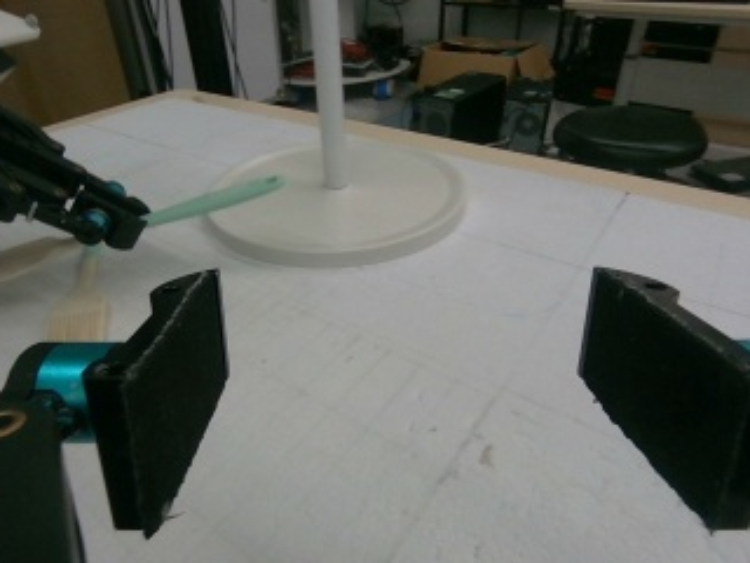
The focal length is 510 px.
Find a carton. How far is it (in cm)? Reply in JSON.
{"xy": [505, 57], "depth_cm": 239.7}
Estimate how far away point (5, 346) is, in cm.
28.1
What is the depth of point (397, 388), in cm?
24.6
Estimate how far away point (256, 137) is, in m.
0.553
